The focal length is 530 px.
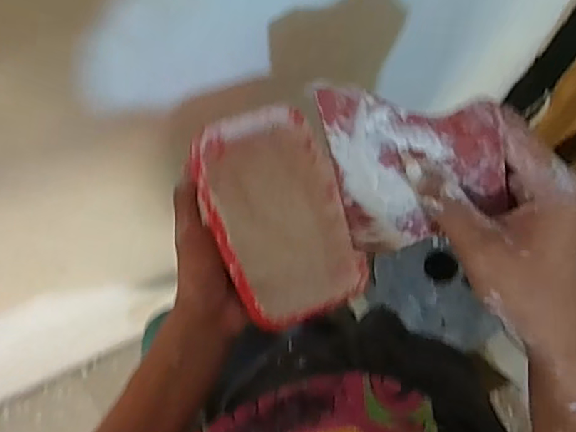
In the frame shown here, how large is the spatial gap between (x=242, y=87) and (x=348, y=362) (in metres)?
0.27

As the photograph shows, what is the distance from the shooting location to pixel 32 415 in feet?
6.39

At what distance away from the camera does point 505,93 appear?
94.0cm

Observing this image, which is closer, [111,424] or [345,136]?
[345,136]

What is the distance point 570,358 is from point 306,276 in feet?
0.70

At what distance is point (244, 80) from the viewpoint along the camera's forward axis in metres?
0.45

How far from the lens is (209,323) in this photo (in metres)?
0.43

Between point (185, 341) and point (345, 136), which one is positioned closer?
point (345, 136)

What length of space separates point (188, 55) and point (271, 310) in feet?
0.69

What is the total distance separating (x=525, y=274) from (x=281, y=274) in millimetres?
216

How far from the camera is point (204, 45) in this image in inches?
15.19

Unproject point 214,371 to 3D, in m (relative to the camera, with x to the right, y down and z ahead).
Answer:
(-0.060, 0.125, 0.430)

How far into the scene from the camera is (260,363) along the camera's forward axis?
0.57m

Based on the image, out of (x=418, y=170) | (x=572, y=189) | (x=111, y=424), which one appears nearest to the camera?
(x=572, y=189)

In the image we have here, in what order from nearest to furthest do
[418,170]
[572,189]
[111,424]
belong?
[572,189], [418,170], [111,424]

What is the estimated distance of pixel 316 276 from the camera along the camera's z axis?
449mm

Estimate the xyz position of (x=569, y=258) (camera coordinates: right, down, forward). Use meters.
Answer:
(0.149, 0.022, 0.282)

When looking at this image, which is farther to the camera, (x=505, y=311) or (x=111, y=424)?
(x=111, y=424)

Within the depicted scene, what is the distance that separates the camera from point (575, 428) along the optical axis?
1.003ft

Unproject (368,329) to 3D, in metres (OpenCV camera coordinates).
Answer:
(0.080, 0.113, 0.527)

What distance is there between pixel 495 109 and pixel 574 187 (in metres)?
0.06

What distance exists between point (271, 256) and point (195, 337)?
0.300ft

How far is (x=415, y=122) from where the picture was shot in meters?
0.30
